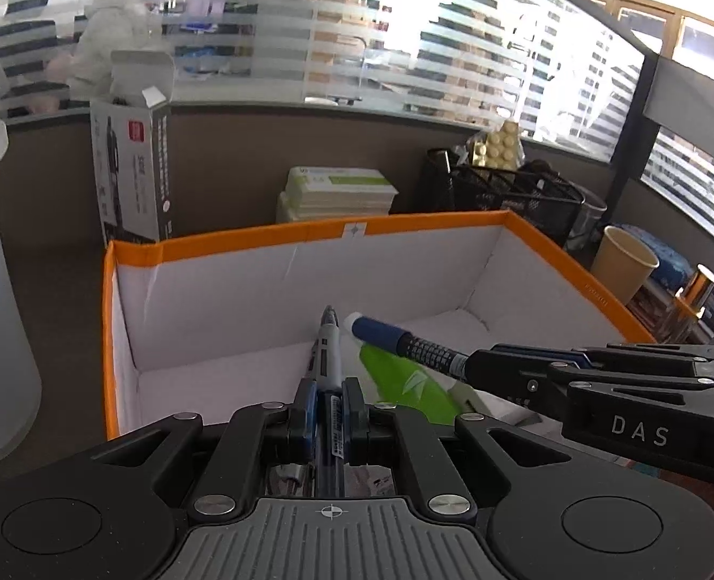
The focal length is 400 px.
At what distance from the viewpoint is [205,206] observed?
36.2 cm

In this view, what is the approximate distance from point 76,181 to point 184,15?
0.580 feet

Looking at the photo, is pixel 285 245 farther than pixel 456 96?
No

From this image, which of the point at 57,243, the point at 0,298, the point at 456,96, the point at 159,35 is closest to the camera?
the point at 0,298

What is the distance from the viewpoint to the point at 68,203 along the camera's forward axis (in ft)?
0.983

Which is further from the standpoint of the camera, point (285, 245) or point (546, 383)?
point (285, 245)

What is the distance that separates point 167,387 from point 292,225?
0.133m

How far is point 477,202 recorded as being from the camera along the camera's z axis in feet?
1.184

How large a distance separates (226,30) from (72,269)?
253 mm

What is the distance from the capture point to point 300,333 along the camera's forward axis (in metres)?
0.279

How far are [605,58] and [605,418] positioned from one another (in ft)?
1.805

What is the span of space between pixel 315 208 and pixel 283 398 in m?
0.176

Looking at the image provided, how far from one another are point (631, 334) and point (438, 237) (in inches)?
6.04

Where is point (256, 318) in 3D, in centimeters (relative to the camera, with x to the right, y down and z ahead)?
(-6.4, 1.8, 25.0)

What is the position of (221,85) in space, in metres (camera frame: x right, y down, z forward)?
(-0.117, -0.181, 0.306)

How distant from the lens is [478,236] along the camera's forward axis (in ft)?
0.986

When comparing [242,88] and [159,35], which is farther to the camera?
[242,88]

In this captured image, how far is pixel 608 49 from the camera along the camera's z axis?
0.405 metres

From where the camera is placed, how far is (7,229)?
282 millimetres

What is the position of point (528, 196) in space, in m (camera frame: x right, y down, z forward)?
(0.167, -0.090, 0.355)

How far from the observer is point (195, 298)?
216 millimetres

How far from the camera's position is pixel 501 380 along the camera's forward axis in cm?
17.8

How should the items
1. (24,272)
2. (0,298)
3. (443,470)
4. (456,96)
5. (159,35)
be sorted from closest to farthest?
1. (443,470)
2. (0,298)
3. (159,35)
4. (24,272)
5. (456,96)
